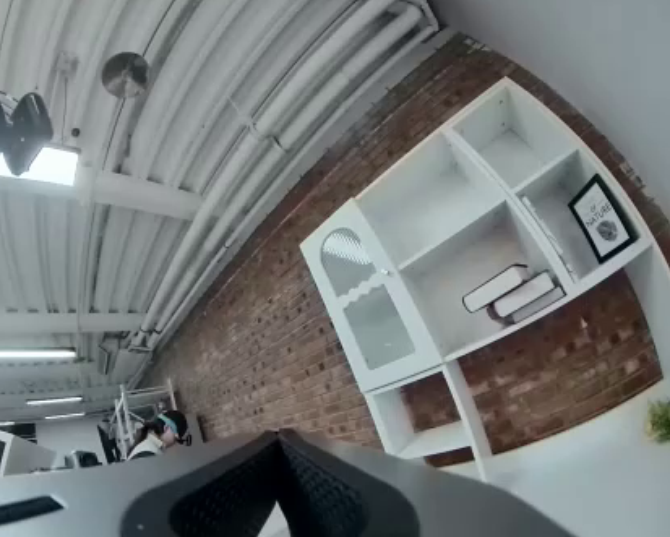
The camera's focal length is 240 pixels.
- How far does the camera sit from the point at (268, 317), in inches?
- 60.4 inches
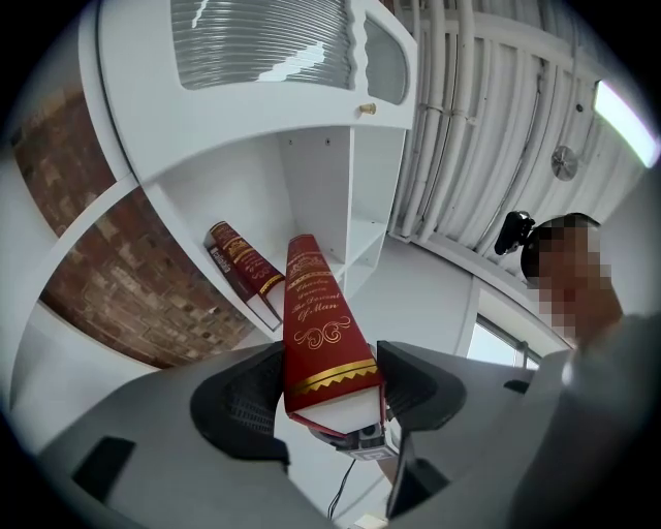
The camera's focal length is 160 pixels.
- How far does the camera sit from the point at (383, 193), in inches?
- 23.1 inches
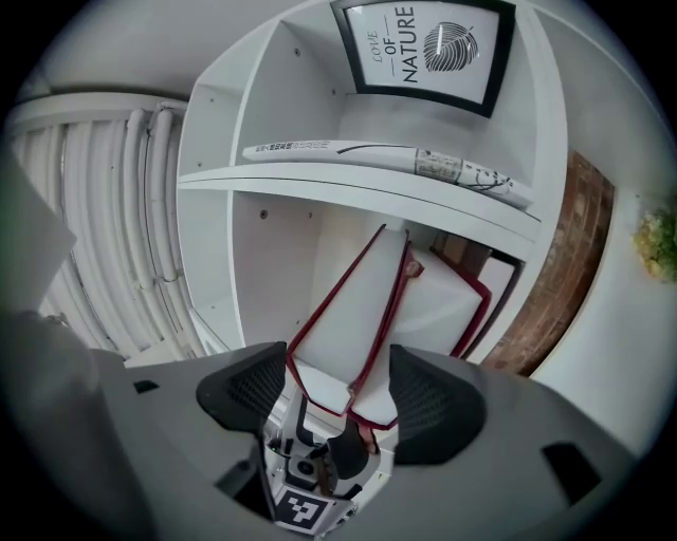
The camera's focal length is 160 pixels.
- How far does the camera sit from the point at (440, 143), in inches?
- 9.2 inches
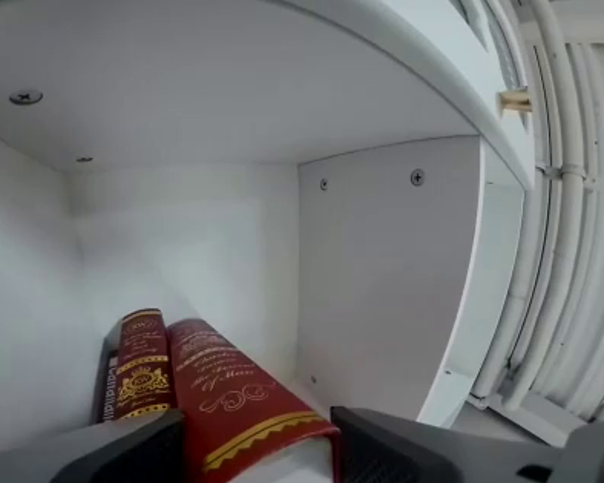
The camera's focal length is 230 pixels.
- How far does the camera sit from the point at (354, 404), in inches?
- 11.0 inches
